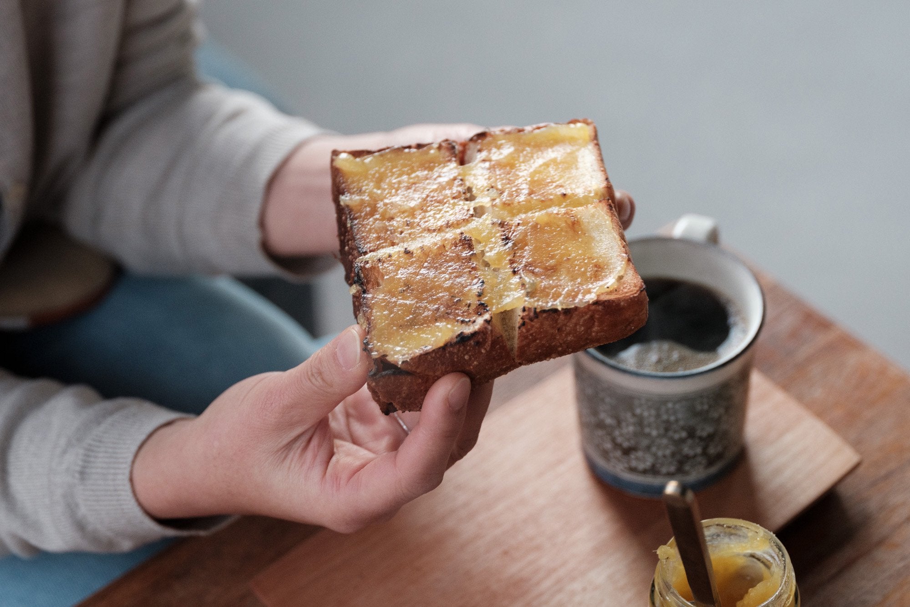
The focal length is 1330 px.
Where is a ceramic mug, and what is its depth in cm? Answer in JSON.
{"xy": [672, 403], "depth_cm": 56.1}
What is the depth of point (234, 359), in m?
0.75
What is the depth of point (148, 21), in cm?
75.2
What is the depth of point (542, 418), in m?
0.65
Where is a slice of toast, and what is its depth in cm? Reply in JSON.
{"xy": [482, 254], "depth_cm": 53.3}
